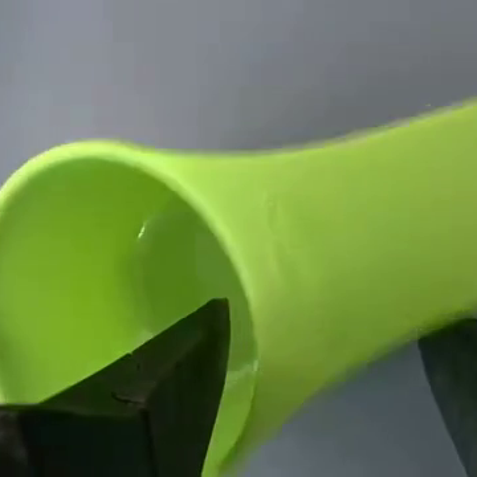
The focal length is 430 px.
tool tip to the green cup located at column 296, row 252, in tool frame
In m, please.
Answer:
0.008 m left, 0.030 m up, 0.032 m back.
